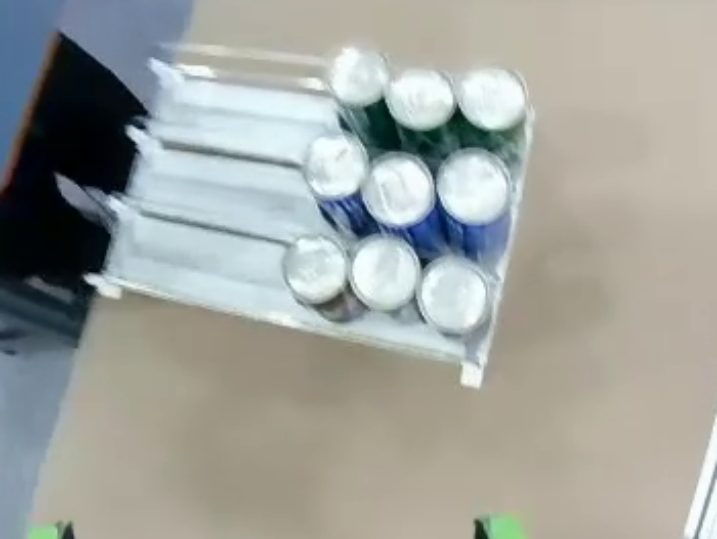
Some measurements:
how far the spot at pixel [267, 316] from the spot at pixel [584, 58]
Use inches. Around 15.3 inches, point to point.
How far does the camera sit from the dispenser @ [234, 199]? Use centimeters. Its depth is about 69.8 centimeters.
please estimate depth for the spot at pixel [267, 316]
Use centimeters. 66.7 centimeters from the camera.
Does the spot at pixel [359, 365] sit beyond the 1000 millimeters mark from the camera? No.
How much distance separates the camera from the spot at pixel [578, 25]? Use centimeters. Looks like 67.6 centimeters.
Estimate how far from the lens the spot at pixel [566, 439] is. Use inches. Depth: 23.8 inches.
